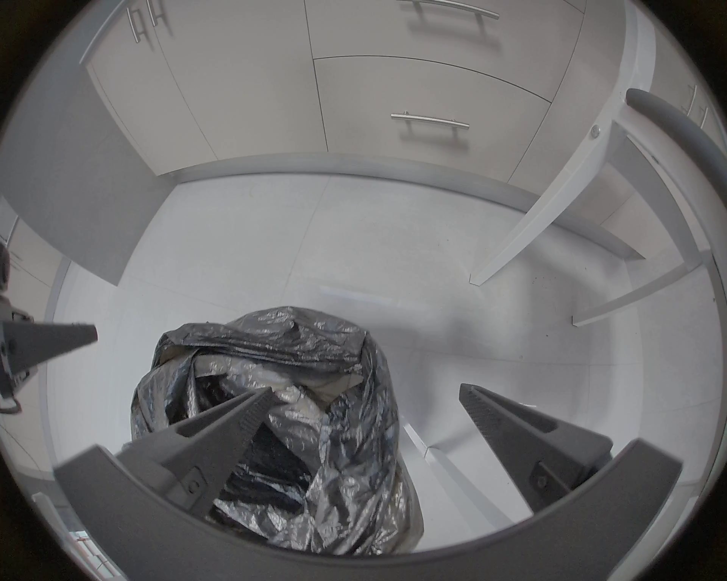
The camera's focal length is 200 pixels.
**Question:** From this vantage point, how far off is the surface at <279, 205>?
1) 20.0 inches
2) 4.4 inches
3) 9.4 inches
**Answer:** 1) 20.0 inches

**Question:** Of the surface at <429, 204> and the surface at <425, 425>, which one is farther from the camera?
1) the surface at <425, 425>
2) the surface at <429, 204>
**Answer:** 2) the surface at <429, 204>

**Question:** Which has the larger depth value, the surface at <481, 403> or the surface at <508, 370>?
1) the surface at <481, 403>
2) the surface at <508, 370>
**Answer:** 2) the surface at <508, 370>

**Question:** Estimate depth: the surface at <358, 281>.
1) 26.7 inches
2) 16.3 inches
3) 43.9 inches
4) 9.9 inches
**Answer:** 2) 16.3 inches

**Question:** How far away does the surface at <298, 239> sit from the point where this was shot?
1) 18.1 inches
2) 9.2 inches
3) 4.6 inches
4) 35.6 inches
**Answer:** 1) 18.1 inches

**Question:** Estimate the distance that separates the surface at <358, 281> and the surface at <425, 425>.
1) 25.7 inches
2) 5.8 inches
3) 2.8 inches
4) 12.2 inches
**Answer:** 4) 12.2 inches

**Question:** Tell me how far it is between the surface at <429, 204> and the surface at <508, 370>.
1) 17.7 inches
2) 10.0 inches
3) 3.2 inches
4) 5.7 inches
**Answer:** 1) 17.7 inches

